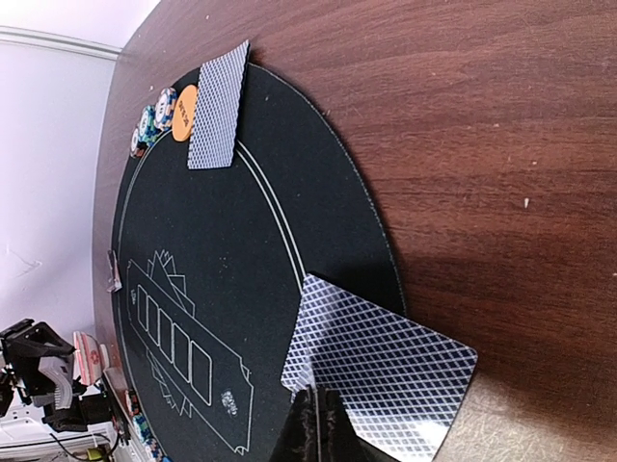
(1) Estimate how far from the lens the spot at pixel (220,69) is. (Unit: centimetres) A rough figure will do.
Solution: Around 21 centimetres.
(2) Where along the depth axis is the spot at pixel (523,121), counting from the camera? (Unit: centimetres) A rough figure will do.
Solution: Around 9 centimetres.
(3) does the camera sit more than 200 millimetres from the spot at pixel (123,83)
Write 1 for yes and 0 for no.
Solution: 1
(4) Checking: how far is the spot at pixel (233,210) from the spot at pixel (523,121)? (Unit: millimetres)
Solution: Around 160 millimetres.
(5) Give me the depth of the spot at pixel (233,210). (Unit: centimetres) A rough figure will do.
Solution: Around 19 centimetres.
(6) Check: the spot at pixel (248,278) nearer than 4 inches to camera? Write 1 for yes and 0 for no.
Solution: 0
